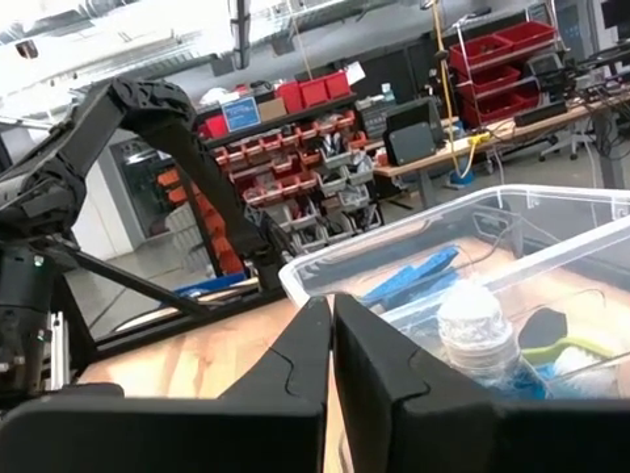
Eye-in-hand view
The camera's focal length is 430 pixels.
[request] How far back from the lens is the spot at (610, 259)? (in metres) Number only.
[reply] 0.27
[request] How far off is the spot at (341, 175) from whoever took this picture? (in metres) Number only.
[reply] 2.35
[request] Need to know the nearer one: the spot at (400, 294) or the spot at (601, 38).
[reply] spot at (400, 294)
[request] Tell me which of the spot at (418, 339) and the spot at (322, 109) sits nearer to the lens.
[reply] spot at (418, 339)
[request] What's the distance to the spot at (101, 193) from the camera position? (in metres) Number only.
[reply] 4.53
